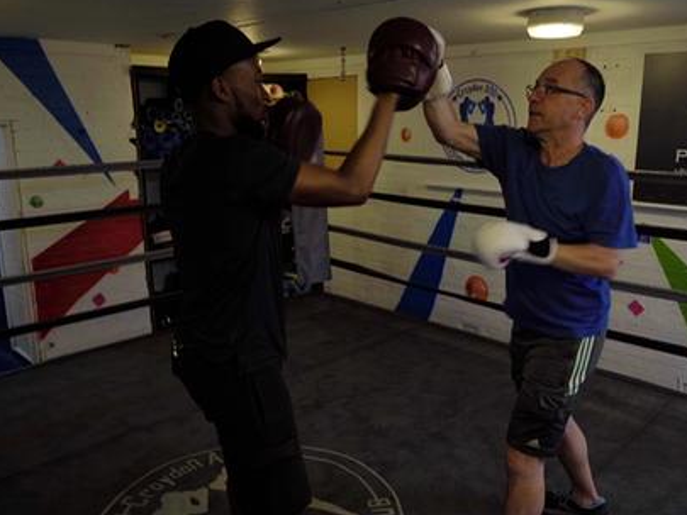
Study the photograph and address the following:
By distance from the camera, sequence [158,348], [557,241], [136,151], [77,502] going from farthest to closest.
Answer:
[136,151] > [158,348] > [77,502] > [557,241]

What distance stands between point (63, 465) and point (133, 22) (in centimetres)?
222

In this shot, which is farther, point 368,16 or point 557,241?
point 368,16

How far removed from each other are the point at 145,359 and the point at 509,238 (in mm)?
2773

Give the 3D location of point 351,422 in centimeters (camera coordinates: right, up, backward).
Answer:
(4, -75, -280)

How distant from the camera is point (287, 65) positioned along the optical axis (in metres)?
5.68

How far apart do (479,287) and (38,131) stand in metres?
3.20

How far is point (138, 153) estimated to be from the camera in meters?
4.69

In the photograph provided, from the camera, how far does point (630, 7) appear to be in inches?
104

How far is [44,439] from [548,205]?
2342mm

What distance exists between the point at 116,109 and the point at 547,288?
3.70 meters

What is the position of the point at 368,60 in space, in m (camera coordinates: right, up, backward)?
(0.07, 0.50, -1.58)

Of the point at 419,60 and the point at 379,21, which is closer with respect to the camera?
the point at 419,60

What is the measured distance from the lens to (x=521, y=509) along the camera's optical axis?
1738 mm

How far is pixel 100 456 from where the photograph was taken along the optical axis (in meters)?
2.60

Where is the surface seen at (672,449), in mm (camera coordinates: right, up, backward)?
(1369, -800, -2499)

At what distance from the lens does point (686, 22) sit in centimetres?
297

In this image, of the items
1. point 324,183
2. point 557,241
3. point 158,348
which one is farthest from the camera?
point 158,348

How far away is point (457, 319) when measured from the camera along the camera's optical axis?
4.70 m

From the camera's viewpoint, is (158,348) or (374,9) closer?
(374,9)

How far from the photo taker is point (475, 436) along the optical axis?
8.72 feet

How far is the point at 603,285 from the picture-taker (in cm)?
177

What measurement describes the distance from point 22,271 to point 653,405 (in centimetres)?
396
